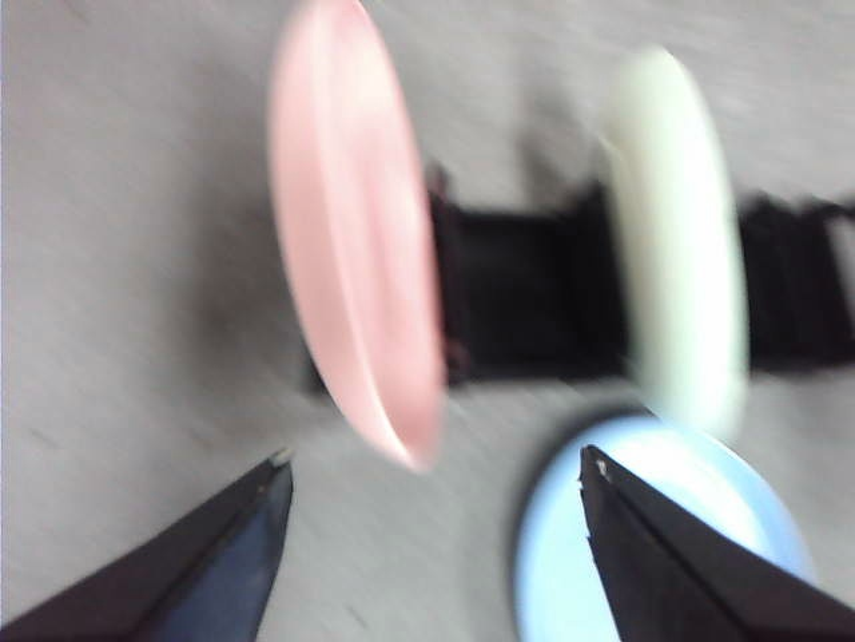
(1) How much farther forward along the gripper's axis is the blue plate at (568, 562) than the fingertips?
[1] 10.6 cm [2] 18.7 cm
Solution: 2
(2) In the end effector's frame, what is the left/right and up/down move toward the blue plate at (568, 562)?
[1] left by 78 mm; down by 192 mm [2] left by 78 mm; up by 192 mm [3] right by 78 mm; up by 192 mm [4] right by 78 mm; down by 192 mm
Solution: 4
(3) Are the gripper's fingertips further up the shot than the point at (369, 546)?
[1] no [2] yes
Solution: 2
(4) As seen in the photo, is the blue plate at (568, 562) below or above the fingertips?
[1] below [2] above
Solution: 1
